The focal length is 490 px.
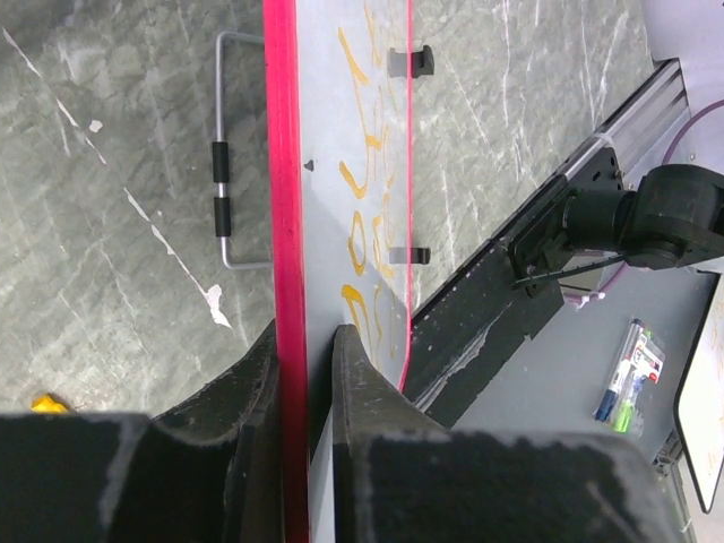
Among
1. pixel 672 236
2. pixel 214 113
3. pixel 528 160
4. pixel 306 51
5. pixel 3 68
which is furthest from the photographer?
pixel 528 160

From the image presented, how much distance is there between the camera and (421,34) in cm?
40.2

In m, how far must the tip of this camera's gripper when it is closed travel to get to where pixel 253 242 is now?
0.20

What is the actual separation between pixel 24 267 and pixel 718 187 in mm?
520

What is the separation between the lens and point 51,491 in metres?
0.03

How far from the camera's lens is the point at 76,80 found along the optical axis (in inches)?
10.47

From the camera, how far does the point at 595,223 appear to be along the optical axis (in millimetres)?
494

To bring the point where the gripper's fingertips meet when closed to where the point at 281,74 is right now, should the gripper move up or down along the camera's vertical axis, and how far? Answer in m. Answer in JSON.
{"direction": "up", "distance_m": 0.057}

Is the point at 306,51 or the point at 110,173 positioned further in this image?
the point at 110,173

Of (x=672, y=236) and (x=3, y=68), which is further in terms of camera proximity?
(x=672, y=236)

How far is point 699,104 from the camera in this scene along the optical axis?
2.208 feet

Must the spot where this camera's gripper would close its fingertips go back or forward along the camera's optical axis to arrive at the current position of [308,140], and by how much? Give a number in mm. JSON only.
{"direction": "back", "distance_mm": 39}

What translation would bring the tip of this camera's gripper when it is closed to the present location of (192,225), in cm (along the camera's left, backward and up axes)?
(9.7, -16.5, 4.8)

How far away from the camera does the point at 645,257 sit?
0.45 m

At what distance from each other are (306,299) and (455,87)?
1.244ft

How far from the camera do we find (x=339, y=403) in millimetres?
85

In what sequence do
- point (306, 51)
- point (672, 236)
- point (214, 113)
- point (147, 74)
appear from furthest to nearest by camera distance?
point (672, 236) > point (214, 113) > point (147, 74) > point (306, 51)

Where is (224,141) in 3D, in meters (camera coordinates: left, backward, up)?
(0.090, -0.316, 0.085)

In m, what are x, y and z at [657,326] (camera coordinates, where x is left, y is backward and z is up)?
(-0.414, -0.702, -0.077)

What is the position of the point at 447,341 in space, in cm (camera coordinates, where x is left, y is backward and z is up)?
(-7.9, -46.1, -6.5)

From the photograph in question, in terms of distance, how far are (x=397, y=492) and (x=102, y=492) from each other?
0.02 m

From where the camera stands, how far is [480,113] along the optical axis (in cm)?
45.4

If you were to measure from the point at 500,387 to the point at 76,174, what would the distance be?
431 millimetres

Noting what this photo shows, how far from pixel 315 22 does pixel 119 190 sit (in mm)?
221

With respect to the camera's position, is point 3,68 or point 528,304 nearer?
point 3,68

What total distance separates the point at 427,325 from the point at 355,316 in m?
0.30

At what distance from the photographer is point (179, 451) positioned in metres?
0.04
